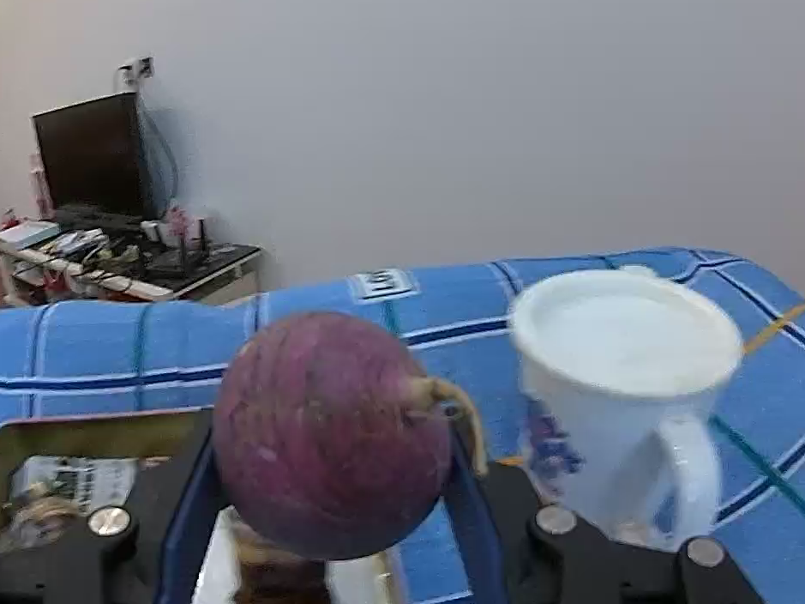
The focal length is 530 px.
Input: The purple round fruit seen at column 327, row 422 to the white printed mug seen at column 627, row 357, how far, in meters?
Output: 0.139
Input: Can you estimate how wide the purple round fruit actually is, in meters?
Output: 0.045
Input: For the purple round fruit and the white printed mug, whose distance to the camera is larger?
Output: white printed mug
